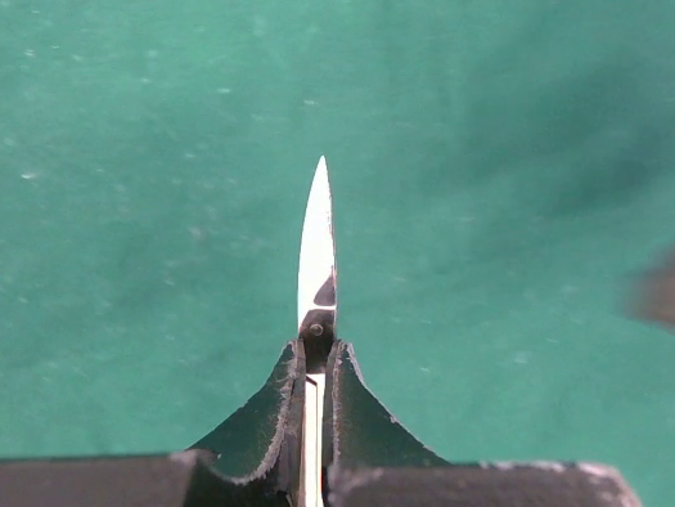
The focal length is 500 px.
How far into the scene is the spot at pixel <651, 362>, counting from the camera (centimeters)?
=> 28.3cm
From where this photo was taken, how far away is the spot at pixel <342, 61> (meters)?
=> 0.204m
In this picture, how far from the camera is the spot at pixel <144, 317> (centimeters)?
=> 21.1cm
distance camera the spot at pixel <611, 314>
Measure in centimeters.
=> 26.8cm
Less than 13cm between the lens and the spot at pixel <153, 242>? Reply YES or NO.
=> NO
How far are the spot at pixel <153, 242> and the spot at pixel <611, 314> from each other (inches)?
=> 9.3in
